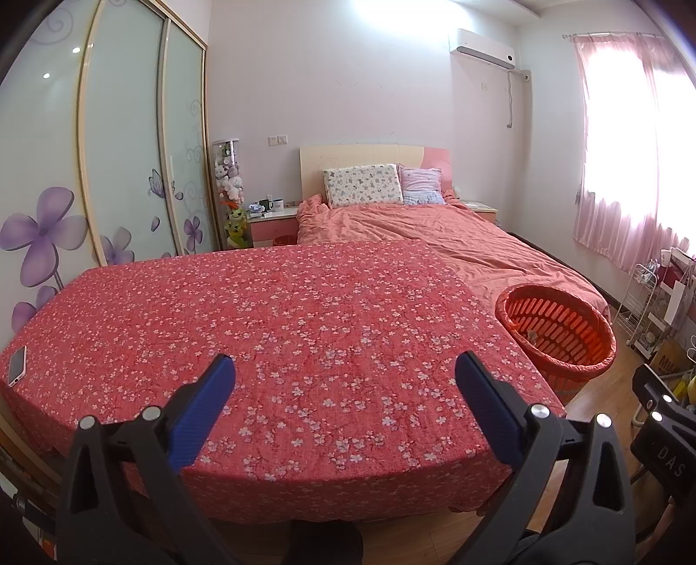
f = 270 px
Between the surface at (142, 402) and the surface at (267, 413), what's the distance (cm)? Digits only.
17
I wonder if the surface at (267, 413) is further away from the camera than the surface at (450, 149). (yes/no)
No.
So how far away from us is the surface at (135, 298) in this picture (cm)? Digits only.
46
